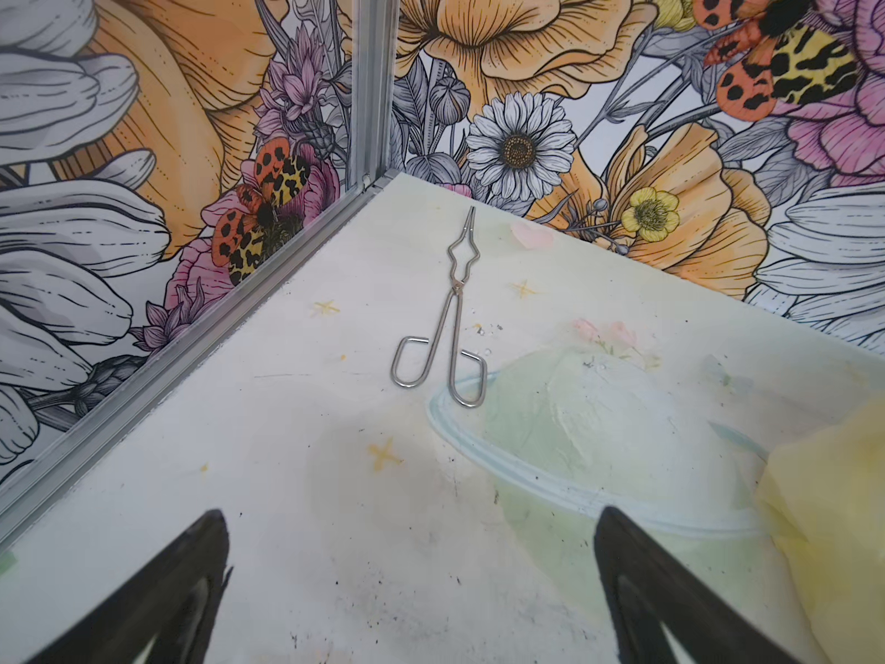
Question: Moving forward 26 mm along where it's aimed, does the hand stay short of the plastic bag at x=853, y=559?
Answer: Yes

Question: Operator check: the plastic bag left or right of TCP?
Answer: Right

Question: End effector frame, image vertical: up or down toward the plastic bag?
Answer: Down

